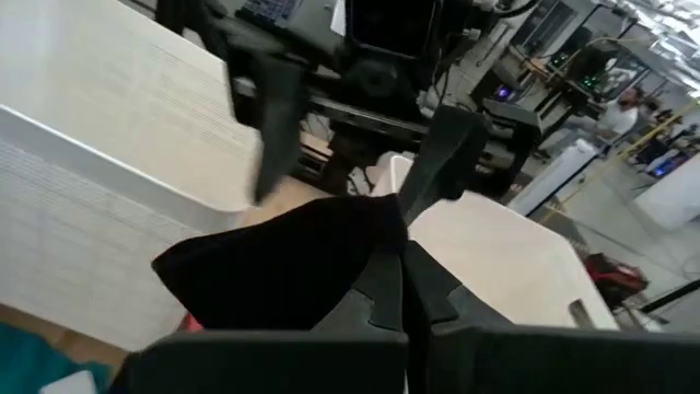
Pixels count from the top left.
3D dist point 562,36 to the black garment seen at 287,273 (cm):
561.4
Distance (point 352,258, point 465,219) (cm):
50.8
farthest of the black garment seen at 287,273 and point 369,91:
point 369,91
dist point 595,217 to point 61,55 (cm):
480.4
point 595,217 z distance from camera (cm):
405.2
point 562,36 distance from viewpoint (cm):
454.9
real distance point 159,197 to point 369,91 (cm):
16.8
